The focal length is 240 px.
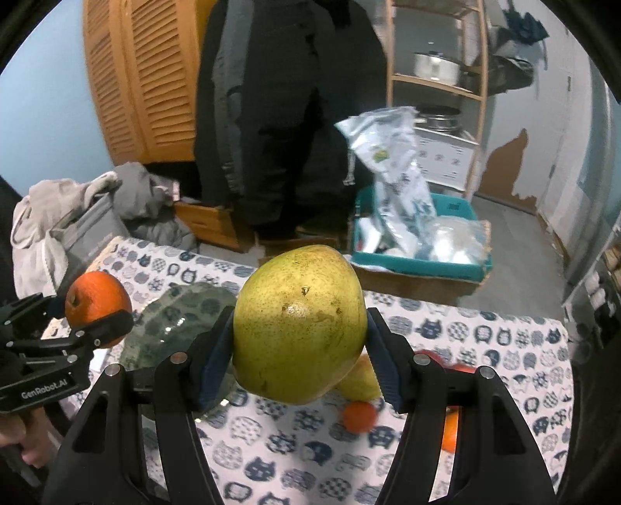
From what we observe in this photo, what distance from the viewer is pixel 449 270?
457 mm

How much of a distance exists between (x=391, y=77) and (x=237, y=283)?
66.7 centimetres

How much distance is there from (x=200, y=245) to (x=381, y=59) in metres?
1.050

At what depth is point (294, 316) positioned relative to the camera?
0.274 feet

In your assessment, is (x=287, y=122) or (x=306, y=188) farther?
(x=306, y=188)

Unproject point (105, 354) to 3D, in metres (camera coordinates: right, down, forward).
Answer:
(-0.379, 0.200, 0.319)

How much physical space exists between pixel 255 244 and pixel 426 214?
71.8 cm

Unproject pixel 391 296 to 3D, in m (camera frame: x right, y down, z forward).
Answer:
(0.151, 0.075, 0.370)

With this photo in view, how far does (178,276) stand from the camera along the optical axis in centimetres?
45.1

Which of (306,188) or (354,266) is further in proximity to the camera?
(306,188)

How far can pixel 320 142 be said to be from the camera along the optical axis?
1.806 feet

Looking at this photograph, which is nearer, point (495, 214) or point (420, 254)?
point (420, 254)

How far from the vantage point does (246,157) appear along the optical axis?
52.9cm

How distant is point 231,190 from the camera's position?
66.8cm

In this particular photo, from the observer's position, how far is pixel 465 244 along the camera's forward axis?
1.532 feet

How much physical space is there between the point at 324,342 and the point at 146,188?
930mm

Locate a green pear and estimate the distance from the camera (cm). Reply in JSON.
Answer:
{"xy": [299, 323], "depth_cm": 8.2}

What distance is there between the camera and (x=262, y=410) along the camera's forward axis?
258 mm
